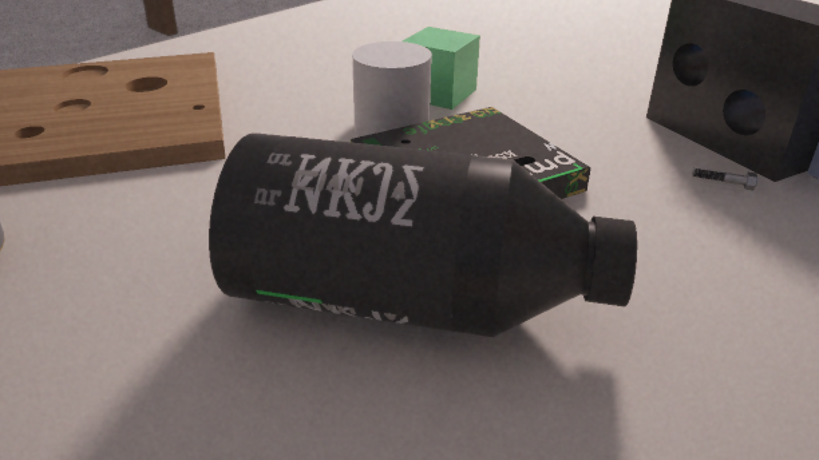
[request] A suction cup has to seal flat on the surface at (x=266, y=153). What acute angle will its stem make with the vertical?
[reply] 9°
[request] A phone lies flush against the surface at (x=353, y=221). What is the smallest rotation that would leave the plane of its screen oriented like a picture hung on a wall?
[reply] 41°
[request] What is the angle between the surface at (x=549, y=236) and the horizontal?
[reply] 50°
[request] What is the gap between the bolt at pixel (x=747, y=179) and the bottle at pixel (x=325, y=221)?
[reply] 122 millimetres
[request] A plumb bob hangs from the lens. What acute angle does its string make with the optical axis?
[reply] 55°
